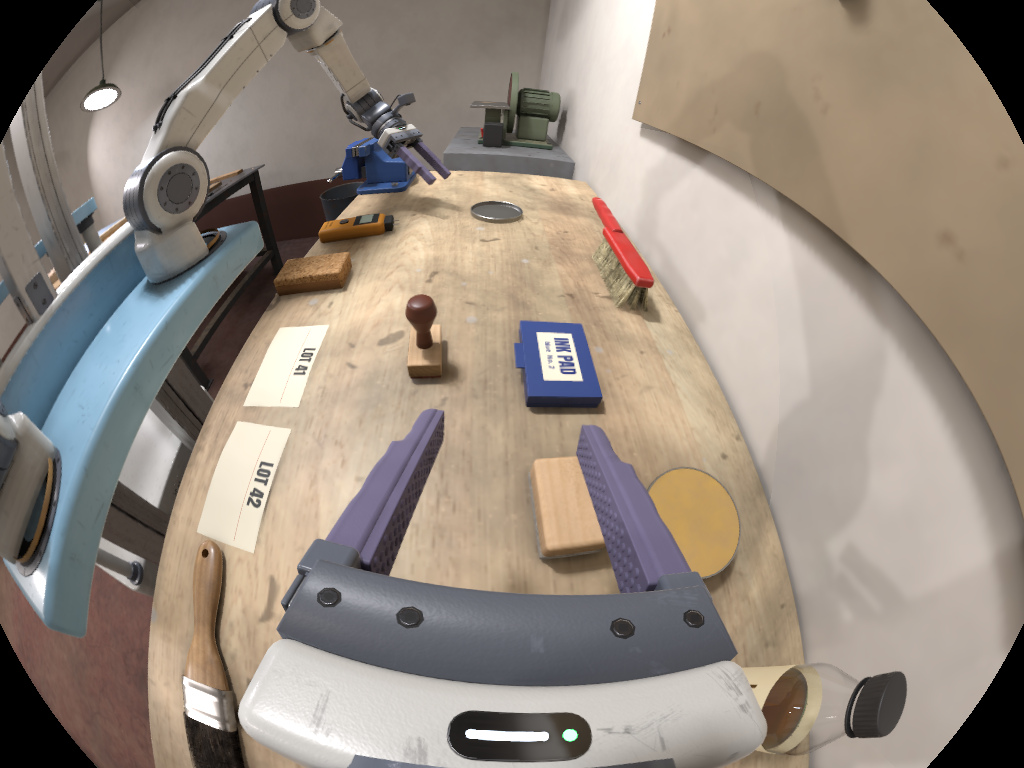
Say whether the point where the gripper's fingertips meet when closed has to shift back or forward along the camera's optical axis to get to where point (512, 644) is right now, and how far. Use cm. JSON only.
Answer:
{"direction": "back", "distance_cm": 12.3}

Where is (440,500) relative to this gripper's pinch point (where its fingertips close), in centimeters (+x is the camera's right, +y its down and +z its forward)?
(-5.8, 7.0, 9.5)

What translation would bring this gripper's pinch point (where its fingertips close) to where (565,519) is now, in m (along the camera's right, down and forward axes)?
(0.038, 0.072, 0.061)

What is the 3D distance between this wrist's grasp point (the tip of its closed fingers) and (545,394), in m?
0.156

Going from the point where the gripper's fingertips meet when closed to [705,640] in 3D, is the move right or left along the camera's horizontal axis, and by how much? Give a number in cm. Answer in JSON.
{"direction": "right", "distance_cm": 3.5}

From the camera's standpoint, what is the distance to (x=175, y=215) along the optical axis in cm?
21.9

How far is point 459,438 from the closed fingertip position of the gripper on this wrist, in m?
0.144

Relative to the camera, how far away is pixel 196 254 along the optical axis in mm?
264

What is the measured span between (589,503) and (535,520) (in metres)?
0.046

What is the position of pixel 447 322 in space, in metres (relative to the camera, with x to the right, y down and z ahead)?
(-0.078, -0.074, 0.400)

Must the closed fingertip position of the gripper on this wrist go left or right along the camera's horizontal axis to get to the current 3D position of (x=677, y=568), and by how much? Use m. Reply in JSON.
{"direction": "right", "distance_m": 0.043}

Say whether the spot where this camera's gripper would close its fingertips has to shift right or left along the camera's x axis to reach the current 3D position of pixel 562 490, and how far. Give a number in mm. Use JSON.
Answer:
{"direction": "right", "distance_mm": 37}

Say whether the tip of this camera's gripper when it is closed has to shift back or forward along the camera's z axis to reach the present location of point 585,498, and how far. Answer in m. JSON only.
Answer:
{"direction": "forward", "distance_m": 0.072}

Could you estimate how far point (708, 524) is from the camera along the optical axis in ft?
0.762

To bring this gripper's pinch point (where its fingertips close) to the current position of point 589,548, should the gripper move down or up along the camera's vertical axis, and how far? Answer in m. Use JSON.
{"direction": "down", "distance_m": 0.095}

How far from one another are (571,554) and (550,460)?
2.99 inches

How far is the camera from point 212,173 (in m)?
1.636

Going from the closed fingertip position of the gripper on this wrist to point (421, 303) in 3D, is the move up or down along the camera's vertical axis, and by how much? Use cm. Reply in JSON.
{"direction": "up", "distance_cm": 9.8}

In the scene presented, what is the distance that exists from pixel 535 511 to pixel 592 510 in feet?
0.146

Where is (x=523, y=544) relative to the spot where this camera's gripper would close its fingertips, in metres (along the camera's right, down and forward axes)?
(0.009, 0.100, 0.078)
